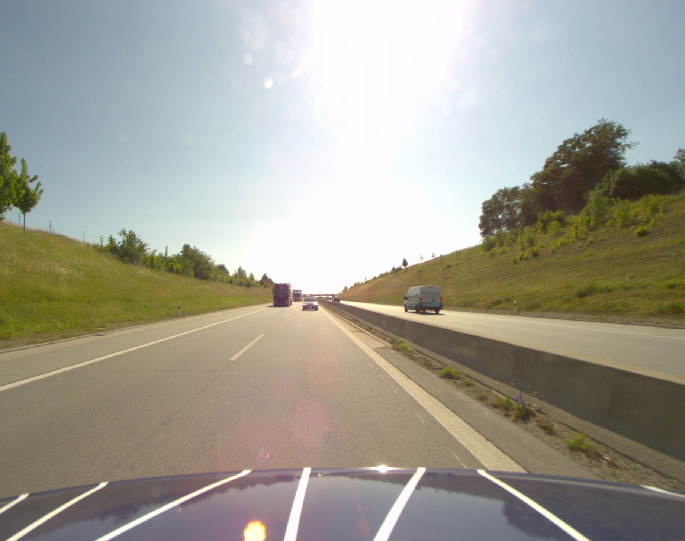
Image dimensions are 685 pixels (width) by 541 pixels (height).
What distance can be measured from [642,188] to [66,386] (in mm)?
75570

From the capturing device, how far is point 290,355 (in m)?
9.30

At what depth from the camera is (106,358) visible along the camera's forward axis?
8.98 m

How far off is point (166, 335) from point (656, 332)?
20753 millimetres

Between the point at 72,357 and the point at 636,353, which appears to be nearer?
the point at 72,357

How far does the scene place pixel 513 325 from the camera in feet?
60.2

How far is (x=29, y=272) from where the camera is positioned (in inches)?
676

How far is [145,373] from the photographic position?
7.17 meters

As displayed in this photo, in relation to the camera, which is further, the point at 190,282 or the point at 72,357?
the point at 190,282

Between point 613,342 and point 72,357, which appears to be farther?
point 613,342

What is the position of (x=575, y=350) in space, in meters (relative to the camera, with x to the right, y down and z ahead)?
(6.69, 2.40, 10.52)

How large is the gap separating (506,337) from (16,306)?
2123 cm

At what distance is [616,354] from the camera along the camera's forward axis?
975 cm

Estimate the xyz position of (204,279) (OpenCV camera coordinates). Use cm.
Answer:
(-2523, 181, 5856)

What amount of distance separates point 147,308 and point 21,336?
1300 centimetres

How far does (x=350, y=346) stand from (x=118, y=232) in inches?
1657

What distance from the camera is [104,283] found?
79.8 feet

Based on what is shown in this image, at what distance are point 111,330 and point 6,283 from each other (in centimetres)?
532

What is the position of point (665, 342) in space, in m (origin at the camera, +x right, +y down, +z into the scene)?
(10.42, 2.45, 12.15)

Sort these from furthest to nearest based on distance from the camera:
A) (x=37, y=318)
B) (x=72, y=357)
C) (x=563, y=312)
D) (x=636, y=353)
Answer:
(x=563, y=312)
(x=37, y=318)
(x=636, y=353)
(x=72, y=357)

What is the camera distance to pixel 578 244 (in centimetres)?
4597

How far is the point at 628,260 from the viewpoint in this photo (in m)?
30.6

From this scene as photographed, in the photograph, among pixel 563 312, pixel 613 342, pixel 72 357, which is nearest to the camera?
pixel 72 357
